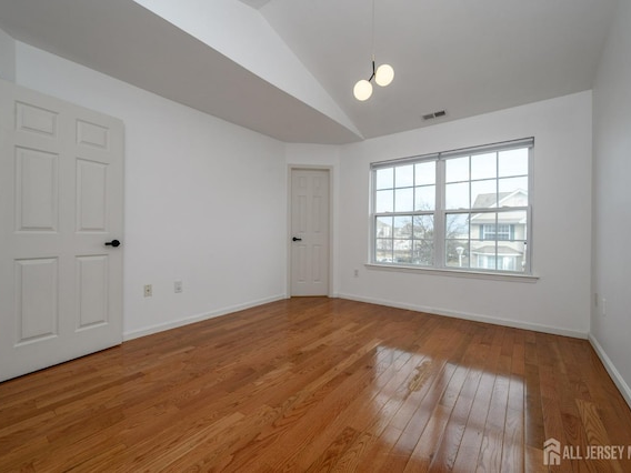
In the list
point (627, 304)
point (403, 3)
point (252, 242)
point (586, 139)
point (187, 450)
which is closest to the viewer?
point (187, 450)

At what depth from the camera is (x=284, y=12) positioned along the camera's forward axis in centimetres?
268

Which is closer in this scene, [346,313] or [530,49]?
[530,49]

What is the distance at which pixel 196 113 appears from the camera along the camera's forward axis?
3260 mm

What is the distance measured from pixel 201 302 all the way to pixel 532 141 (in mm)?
4176

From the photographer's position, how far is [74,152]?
88.1 inches

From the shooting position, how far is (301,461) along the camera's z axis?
1.28 metres

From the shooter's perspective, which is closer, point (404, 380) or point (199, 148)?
point (404, 380)

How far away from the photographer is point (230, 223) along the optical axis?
369 centimetres

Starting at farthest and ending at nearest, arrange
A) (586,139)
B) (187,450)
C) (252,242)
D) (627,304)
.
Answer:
(252,242)
(586,139)
(627,304)
(187,450)

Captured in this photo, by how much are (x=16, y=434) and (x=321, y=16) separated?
146 inches

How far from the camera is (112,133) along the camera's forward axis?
8.12 feet

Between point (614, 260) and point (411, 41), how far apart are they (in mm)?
2506

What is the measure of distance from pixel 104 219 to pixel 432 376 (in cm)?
299

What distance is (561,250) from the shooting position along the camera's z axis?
9.97 feet

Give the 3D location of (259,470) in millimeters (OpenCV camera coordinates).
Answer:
(-247, 1017, 1221)

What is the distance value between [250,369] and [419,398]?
120cm

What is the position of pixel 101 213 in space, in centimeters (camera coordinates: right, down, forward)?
(-189, -20, 242)

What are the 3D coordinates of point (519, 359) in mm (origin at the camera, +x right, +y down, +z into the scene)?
(1703, 1030, 2437)

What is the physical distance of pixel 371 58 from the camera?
118 inches

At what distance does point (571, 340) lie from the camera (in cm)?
289

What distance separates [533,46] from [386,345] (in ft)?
9.94

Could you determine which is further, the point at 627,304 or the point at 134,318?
the point at 134,318
